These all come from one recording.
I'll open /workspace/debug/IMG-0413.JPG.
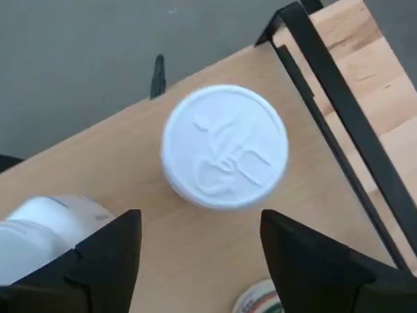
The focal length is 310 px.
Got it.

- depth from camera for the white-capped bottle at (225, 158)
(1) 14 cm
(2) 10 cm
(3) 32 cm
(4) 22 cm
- 2
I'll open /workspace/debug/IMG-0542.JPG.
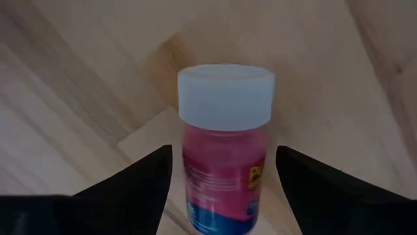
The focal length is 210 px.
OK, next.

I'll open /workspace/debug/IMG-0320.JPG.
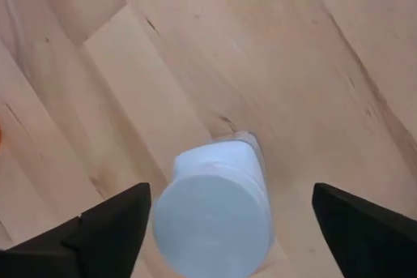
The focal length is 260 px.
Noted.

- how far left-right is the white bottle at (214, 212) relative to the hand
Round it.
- 1 cm to the left
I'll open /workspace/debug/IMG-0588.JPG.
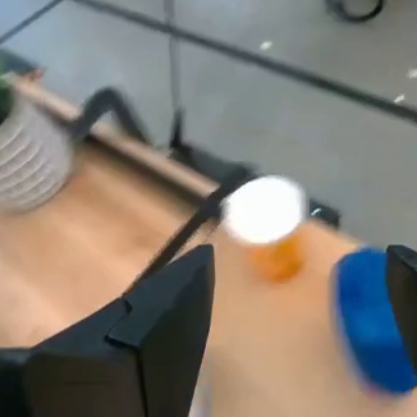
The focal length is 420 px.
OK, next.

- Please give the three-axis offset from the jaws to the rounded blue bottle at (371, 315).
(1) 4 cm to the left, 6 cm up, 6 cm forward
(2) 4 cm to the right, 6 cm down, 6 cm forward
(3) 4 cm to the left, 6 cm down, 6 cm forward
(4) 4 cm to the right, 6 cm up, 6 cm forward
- 2
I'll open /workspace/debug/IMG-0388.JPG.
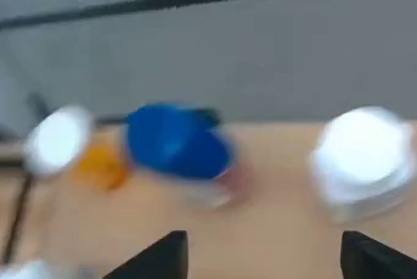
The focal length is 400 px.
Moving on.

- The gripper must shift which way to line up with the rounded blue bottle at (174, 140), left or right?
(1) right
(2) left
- 2
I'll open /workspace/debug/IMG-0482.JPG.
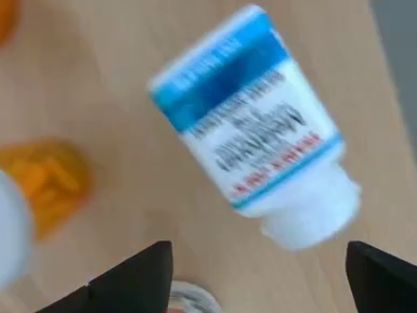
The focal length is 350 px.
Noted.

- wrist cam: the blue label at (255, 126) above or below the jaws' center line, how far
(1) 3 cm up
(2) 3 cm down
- 1
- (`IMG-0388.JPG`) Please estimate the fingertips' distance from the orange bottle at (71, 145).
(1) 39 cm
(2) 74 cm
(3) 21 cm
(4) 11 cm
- 3
